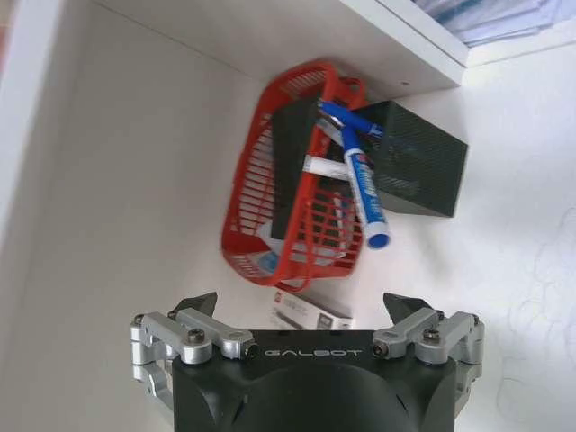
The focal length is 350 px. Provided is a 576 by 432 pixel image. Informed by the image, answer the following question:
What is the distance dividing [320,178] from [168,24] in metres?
0.253

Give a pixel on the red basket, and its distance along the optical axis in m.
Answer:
(261, 217), 0.509 m

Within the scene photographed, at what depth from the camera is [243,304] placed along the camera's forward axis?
1.756 feet

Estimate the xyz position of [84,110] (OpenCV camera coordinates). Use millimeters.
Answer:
(-228, -123, 398)

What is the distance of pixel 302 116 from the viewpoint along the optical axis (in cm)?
42.6

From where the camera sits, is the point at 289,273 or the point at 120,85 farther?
the point at 120,85

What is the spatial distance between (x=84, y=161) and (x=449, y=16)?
426mm

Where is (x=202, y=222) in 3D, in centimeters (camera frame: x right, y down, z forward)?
(-11.3, 0.6, 48.6)

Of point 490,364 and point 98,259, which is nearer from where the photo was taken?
point 490,364

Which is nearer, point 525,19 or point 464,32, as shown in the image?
point 525,19

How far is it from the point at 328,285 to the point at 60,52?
1.181 feet

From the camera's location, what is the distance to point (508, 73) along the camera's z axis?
309mm

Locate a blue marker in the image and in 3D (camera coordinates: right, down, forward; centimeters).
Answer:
(364, 193), at (5.9, -1.8, 25.5)

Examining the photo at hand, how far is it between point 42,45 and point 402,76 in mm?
311

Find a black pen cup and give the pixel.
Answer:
(418, 166)

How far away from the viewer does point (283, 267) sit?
13.71 inches

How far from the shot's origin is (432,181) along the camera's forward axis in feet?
1.002

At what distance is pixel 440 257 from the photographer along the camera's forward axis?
1.075 ft

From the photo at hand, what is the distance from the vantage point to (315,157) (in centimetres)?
31.6

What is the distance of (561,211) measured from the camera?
0.253 m
